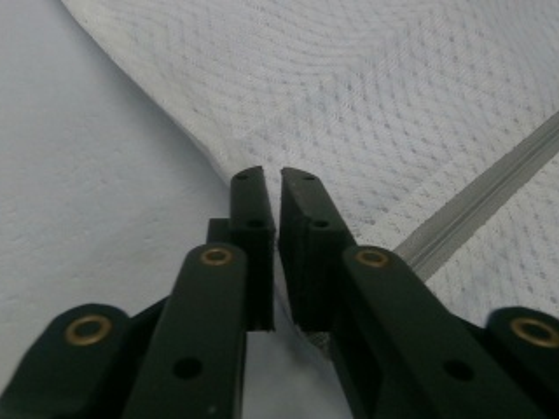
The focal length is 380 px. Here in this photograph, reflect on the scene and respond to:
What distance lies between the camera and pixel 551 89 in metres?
0.17

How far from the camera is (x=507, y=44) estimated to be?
17.7 cm

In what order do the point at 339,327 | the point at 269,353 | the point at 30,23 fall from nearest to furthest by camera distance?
the point at 339,327
the point at 269,353
the point at 30,23

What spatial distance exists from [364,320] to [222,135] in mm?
91

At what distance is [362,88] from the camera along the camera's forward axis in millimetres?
156

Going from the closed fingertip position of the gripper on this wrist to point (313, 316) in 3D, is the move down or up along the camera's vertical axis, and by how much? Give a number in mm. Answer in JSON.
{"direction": "down", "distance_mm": 22}

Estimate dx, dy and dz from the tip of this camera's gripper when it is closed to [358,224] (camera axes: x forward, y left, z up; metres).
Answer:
(0.012, -0.025, -0.003)

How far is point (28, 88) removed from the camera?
0.13 metres

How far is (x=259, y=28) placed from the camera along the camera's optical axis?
15.5 centimetres

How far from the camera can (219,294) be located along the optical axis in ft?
0.21

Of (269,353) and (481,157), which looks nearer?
(269,353)

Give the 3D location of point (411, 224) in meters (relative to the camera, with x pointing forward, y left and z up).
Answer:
(0.125, -0.042, -0.005)

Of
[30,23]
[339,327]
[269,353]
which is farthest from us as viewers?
[30,23]

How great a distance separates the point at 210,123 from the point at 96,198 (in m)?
0.05

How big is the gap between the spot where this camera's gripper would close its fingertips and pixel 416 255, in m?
0.04

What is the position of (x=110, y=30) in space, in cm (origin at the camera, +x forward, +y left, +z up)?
(14.3, 6.6, 7.1)

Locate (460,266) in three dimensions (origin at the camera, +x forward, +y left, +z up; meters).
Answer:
(0.123, -0.056, -0.018)

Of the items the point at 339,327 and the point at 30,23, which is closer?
the point at 339,327

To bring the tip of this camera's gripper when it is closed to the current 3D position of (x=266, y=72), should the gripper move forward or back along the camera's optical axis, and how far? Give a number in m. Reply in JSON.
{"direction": "forward", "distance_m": 0.037}

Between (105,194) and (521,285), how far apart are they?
0.14m

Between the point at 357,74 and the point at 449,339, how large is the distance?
0.12 meters

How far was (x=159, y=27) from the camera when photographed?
0.15 m

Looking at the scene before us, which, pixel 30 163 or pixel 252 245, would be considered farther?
pixel 30 163

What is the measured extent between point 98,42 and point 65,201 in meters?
0.07

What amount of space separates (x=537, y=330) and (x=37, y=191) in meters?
0.13

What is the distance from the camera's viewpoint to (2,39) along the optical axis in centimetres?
13.5

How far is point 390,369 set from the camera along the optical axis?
57 mm
